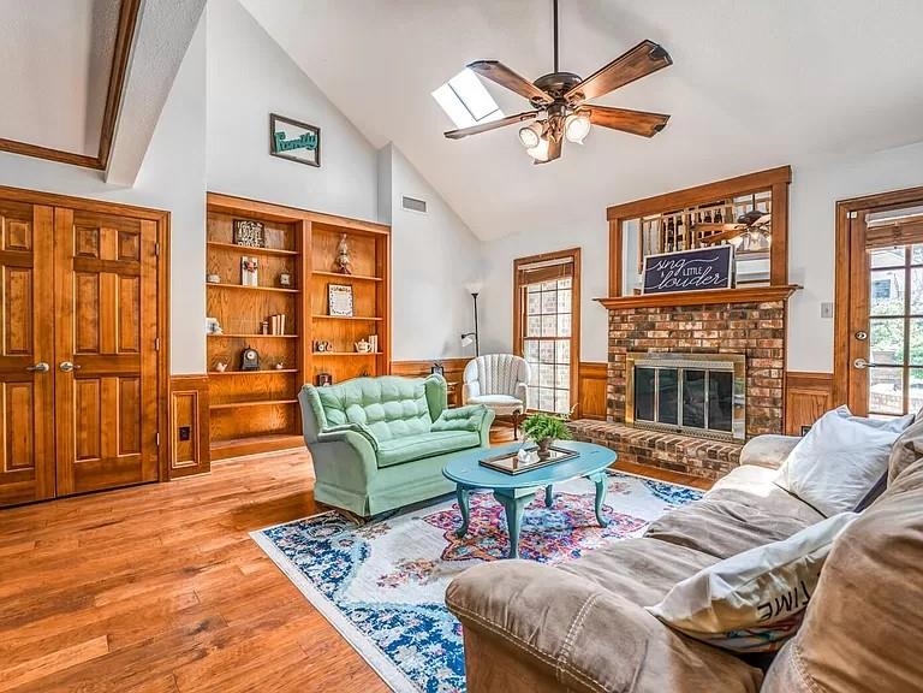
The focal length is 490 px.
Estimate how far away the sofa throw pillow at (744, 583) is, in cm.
91.6
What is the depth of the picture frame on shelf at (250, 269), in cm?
507.2
